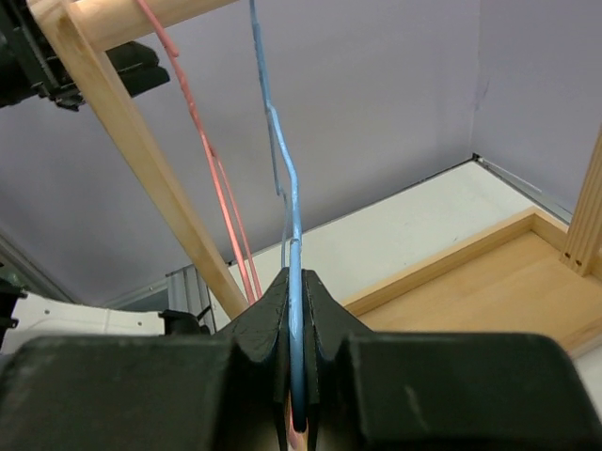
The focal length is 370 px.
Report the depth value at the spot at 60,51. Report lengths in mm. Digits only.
204
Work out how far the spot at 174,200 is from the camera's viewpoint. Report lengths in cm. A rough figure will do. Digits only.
28
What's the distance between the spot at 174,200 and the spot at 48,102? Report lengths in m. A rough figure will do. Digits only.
0.47
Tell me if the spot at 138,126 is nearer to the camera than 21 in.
yes
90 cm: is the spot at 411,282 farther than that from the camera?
no
